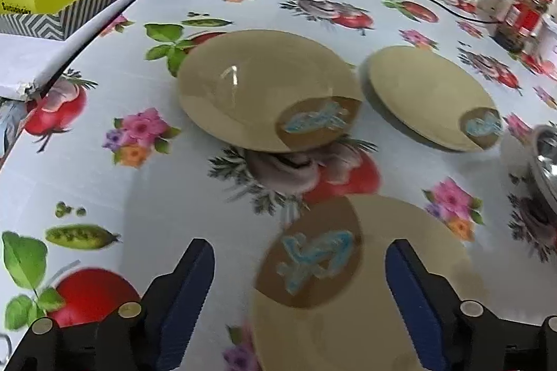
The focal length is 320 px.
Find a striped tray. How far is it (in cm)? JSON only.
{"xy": [58, 25], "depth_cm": 25.6}
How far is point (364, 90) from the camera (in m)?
0.291
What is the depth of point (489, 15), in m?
0.551
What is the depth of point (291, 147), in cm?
21.2
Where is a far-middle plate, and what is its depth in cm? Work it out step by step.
Location: (259, 89)
Opposite edges: (179, 70), (356, 111)
Size in pixels = sqrt((356 - 179)**2 + (111 - 70)**2) = 182 px
Actual size ~ 14.4 cm
Distance from the camera = focal length * actual size / size in pixels = 320 * 14.4 / 182 = 25.3 cm
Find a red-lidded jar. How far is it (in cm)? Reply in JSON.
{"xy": [533, 1], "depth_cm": 37.7}
